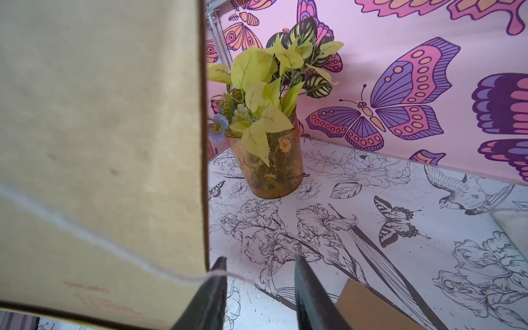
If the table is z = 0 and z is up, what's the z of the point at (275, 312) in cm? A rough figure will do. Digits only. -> 0
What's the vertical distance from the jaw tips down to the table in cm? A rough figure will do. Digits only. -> 22
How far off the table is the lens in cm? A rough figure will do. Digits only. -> 31
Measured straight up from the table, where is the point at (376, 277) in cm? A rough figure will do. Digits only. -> 0
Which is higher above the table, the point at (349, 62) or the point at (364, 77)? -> point at (349, 62)
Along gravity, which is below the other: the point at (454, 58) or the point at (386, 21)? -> point at (454, 58)
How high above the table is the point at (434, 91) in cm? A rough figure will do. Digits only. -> 13
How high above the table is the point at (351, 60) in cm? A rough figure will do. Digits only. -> 19
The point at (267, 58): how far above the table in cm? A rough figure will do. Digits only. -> 25
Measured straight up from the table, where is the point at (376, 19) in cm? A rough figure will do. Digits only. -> 25
